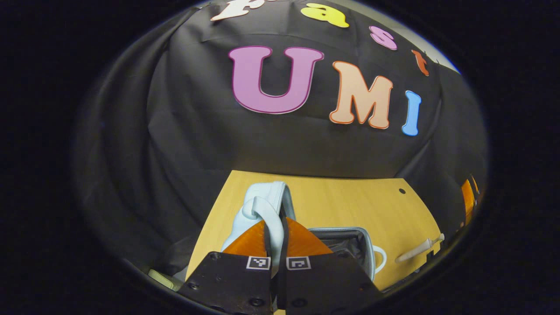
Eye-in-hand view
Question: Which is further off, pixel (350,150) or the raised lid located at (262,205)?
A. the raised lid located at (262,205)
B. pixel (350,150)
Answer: B

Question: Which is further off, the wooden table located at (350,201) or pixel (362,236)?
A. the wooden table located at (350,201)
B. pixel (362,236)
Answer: A

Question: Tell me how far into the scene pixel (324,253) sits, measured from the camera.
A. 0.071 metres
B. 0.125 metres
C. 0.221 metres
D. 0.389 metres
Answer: A

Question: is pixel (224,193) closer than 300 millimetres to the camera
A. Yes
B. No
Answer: B

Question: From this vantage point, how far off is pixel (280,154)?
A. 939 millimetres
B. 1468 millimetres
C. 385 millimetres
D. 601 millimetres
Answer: D

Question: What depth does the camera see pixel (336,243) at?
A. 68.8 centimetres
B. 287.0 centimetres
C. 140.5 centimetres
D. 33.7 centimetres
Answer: D

